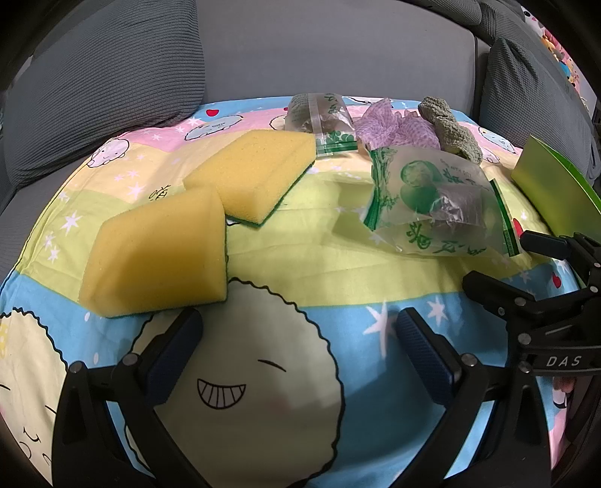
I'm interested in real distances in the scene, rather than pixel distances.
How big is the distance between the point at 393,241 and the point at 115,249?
0.15 m

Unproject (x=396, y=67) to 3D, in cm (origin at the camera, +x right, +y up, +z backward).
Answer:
(21.7, 41.0, -37.8)

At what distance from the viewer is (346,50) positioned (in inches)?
14.09

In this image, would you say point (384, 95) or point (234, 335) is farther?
point (384, 95)

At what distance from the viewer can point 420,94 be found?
16.37 inches

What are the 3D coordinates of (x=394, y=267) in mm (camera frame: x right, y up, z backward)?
(54, -13, -125)

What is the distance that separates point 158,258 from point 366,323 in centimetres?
10.3

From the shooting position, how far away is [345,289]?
11.7cm

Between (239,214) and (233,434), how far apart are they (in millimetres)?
117

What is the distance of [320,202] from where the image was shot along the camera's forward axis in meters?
0.16

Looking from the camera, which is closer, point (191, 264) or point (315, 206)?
point (191, 264)

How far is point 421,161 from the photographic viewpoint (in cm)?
10.9

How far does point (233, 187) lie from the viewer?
4.98 inches

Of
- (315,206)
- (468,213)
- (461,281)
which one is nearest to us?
(468,213)

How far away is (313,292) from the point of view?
11.6cm

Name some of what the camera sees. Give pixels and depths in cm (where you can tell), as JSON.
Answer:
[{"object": "purple mesh cloth", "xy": [394, 128]}, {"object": "cartoon sheet", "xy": [338, 270], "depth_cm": 12.4}, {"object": "grey-green towel", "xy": [451, 128], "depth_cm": 16.0}]

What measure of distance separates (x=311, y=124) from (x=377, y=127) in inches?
2.68
